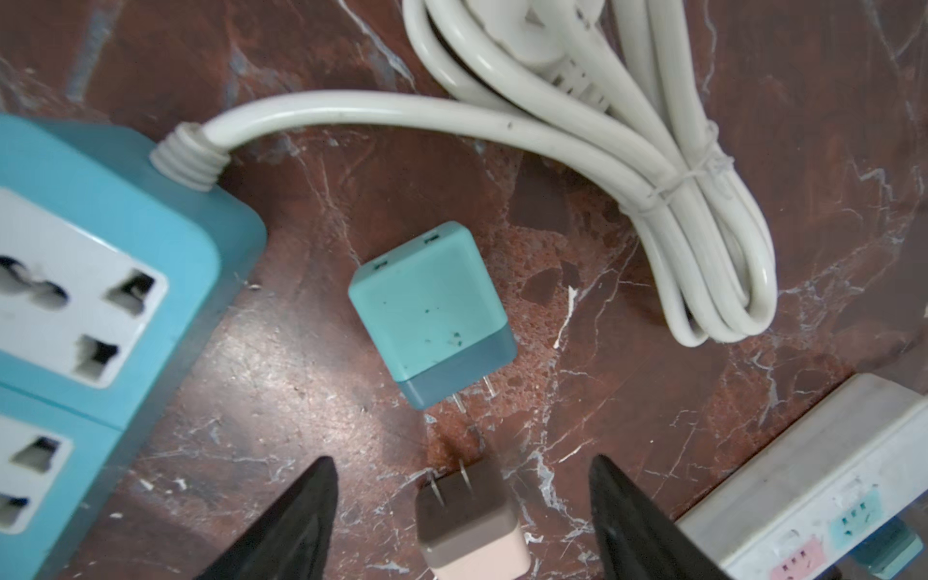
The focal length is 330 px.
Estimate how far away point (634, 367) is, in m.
0.158
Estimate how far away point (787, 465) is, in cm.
18.6
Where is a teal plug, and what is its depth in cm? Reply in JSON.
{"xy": [431, 311], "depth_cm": 9.8}
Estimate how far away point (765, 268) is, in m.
0.125
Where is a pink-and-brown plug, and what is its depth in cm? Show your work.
Position in the image: (470, 527)
Opposite edges: (417, 539), (518, 513)
Span in the image = sqrt((518 - 417)**2 + (539 - 513)**2) = 104 px
Real span ~ 4.2 cm
Depth = focal length * real span / span in the image = 330 * 4.2 / 104 = 13.3 cm
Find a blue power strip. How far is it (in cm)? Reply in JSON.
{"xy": [101, 300], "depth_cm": 7.6}
